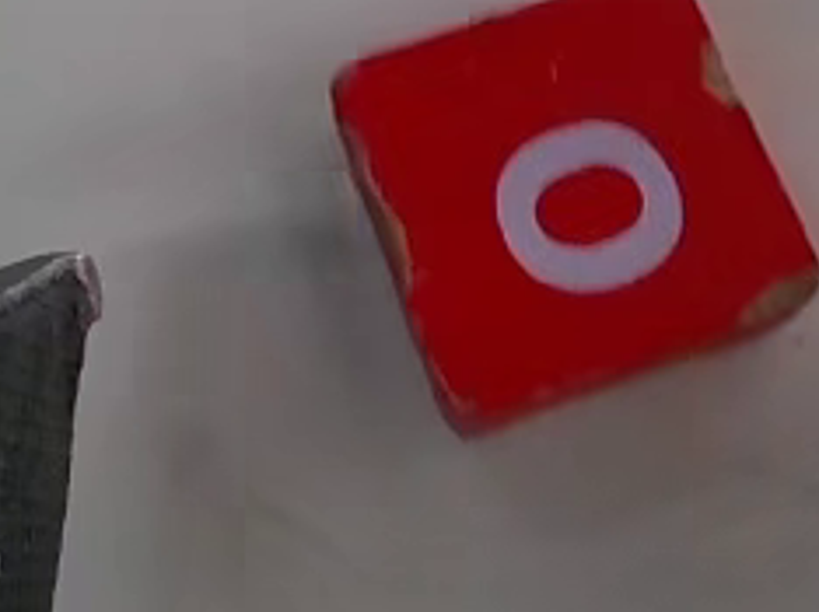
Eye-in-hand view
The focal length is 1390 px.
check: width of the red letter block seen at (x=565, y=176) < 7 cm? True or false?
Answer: True
